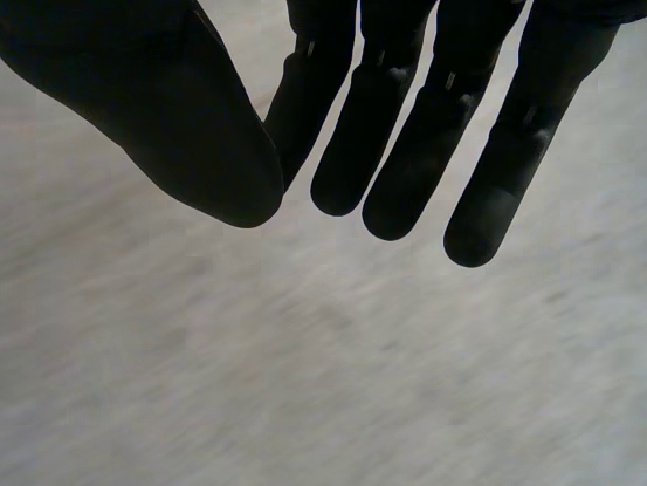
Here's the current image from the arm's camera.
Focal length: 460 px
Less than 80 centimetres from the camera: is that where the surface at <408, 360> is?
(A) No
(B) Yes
(B) Yes
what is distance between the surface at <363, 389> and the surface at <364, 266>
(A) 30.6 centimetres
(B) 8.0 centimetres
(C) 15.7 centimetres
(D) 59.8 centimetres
(C) 15.7 centimetres
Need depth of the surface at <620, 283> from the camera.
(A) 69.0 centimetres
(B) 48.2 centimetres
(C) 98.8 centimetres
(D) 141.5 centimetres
(A) 69.0 centimetres
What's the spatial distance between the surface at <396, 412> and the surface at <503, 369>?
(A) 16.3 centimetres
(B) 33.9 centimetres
(A) 16.3 centimetres
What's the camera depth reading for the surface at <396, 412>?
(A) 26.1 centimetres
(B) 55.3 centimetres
(B) 55.3 centimetres
